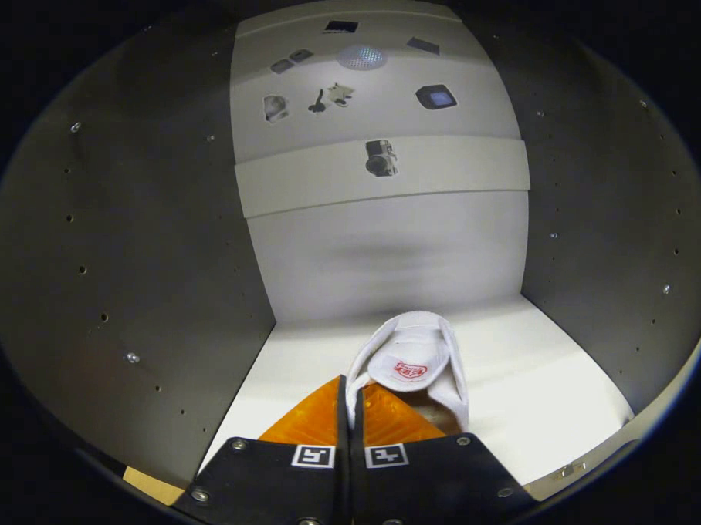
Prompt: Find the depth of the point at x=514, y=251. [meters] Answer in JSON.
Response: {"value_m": 0.266}

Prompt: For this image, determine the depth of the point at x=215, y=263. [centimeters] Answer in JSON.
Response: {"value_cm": 20.7}

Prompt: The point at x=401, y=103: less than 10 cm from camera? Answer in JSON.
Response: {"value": false}

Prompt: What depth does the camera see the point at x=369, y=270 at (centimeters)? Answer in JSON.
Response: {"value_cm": 28.3}

